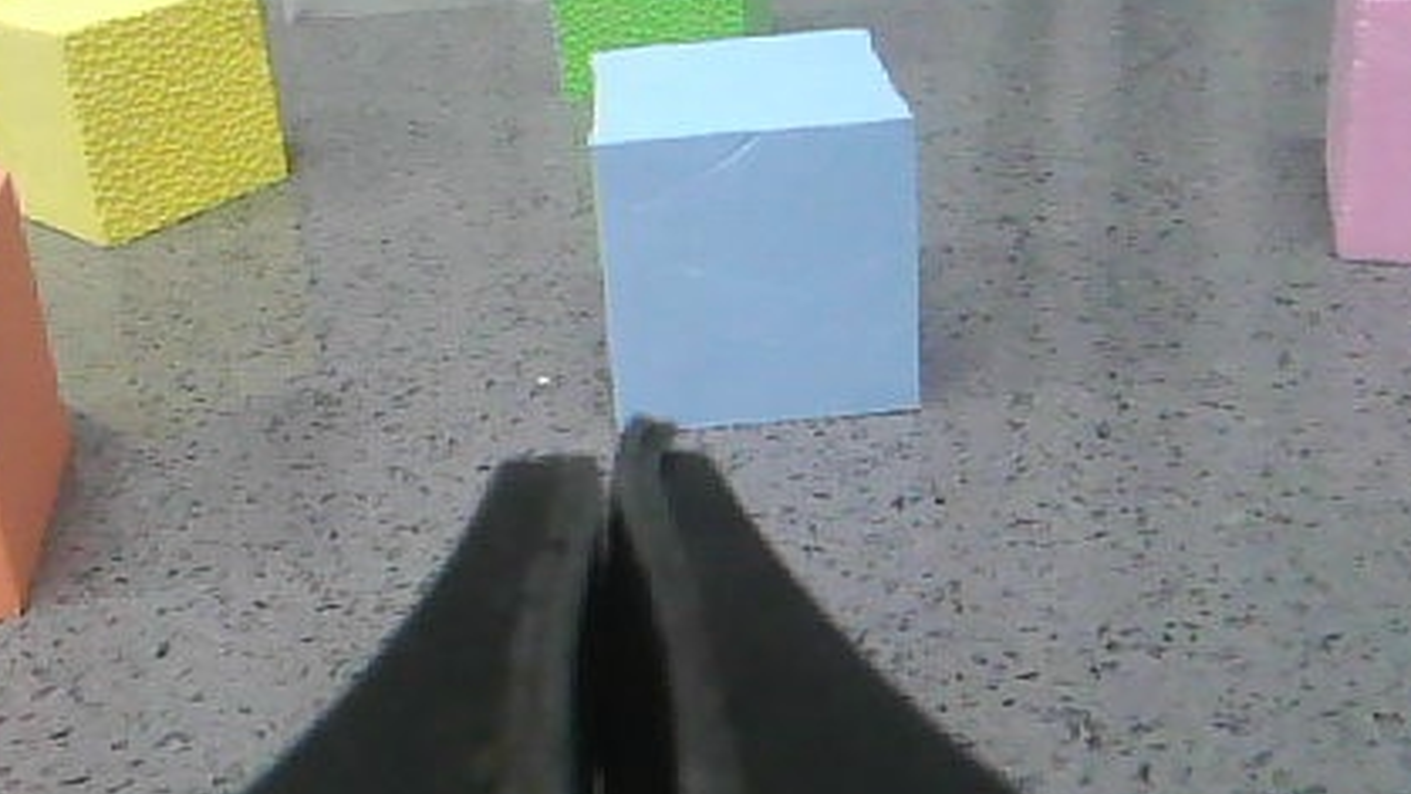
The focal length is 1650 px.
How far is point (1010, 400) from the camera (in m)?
0.323
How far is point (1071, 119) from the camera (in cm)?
46.6
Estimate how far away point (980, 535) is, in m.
0.281
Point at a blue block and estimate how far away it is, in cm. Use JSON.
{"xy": [751, 160], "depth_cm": 30.3}
